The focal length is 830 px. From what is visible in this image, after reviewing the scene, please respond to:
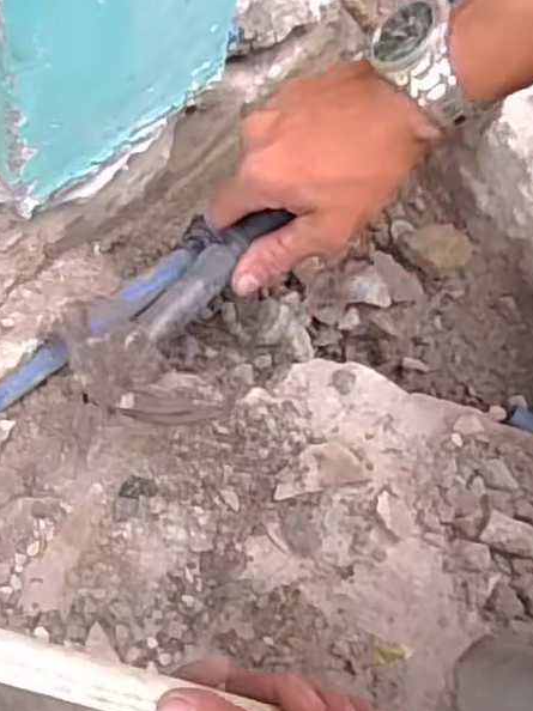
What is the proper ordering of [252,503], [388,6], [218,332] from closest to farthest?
1. [252,503]
2. [218,332]
3. [388,6]

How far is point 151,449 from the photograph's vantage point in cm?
49.8

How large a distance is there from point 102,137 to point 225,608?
0.277 meters

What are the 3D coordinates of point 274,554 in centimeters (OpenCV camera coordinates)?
(0.4, 11.8, 49.1)

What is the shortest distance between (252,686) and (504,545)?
0.208 meters

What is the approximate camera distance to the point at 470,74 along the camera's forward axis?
41.7 cm

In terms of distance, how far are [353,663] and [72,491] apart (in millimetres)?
189

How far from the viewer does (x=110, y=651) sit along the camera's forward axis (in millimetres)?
436

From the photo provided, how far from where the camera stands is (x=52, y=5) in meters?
0.363

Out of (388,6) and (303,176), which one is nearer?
(303,176)

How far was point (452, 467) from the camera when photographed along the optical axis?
1.783 ft

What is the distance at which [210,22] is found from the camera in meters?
0.482

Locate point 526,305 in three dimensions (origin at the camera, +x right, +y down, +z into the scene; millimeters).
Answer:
(187, -35, 653)

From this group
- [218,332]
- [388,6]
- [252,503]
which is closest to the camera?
[252,503]

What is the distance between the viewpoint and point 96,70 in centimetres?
42.1

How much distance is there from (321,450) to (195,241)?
16.9cm

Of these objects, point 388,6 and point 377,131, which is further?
point 388,6

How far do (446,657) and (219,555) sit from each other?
14.3cm

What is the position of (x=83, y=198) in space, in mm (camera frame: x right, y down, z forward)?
(-112, -96, 500)

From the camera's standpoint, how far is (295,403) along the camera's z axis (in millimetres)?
538

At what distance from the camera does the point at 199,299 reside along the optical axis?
480mm

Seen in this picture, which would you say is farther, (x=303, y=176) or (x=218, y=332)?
(x=218, y=332)
